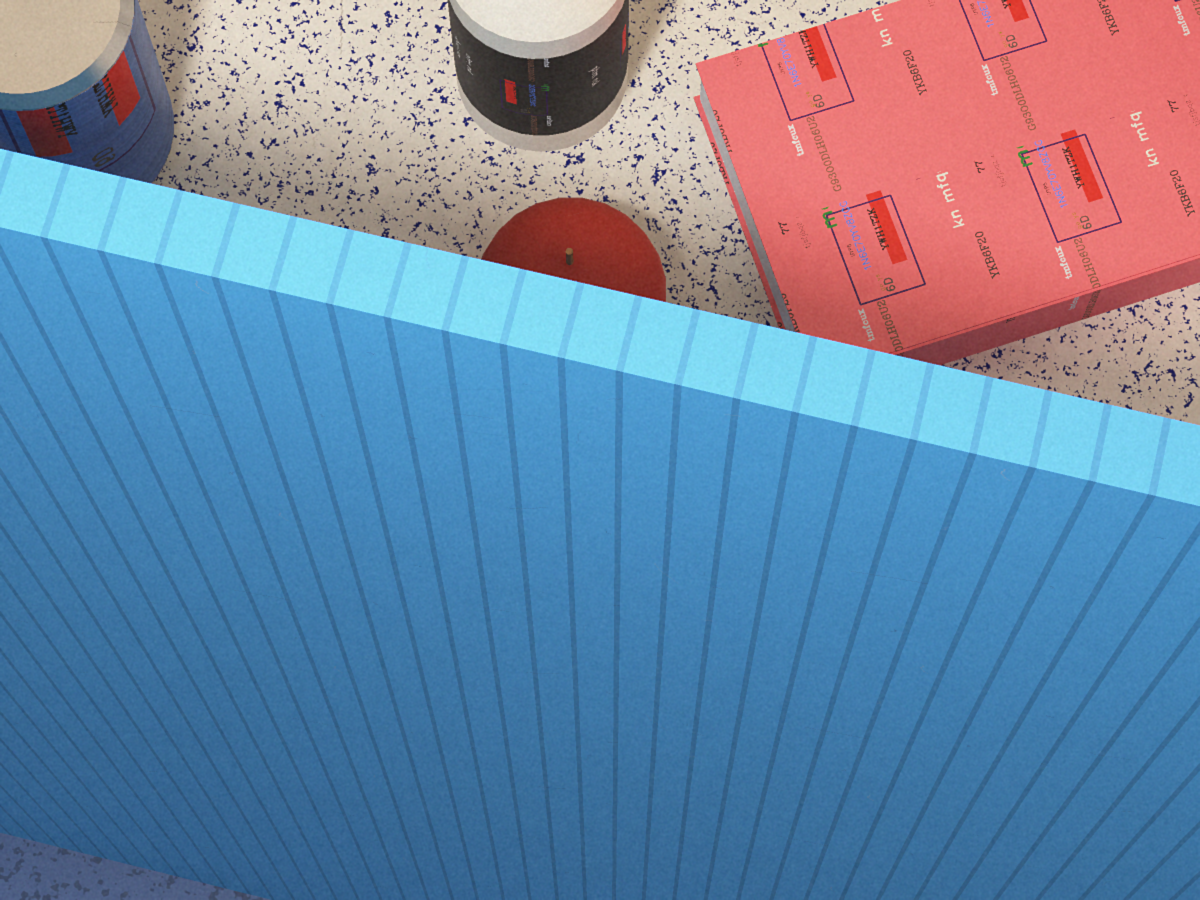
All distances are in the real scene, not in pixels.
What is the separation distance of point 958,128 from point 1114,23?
0.235 feet

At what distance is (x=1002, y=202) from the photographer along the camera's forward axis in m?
1.109

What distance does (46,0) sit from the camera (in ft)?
3.435

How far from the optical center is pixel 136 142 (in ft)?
3.621

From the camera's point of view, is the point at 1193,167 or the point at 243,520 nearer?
the point at 243,520

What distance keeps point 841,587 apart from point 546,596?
5.00 inches

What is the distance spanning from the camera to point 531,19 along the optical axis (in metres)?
1.053

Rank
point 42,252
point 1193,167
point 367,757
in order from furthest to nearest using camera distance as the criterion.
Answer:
point 367,757
point 1193,167
point 42,252

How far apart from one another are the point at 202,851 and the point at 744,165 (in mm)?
720

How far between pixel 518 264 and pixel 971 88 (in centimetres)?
18.3

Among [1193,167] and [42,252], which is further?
[1193,167]

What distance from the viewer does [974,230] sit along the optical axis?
43.54 inches

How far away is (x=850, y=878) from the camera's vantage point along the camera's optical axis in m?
1.307

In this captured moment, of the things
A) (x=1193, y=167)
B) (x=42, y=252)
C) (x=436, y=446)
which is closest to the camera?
(x=42, y=252)

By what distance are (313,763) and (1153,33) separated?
0.494m

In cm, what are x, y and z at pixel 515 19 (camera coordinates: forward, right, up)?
(105.4, -2.9, 14.6)

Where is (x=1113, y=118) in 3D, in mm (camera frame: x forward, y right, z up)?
(1119, 185, 120)

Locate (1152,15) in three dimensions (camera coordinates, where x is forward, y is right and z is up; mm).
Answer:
(1131, 202, 159)

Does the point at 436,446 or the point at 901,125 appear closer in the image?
the point at 436,446

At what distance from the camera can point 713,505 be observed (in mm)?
842

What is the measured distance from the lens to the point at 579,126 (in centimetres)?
113.5

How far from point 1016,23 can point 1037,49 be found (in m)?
0.013

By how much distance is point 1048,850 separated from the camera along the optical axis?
1.157m
